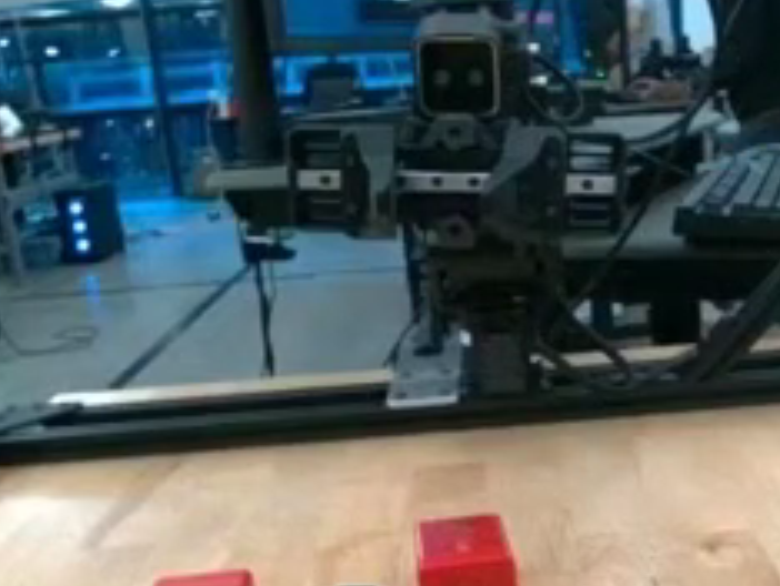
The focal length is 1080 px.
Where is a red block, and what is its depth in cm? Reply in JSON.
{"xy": [465, 554], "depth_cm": 51.9}
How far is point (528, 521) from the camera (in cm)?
61.0
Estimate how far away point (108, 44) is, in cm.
510.6
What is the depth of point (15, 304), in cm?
527.5
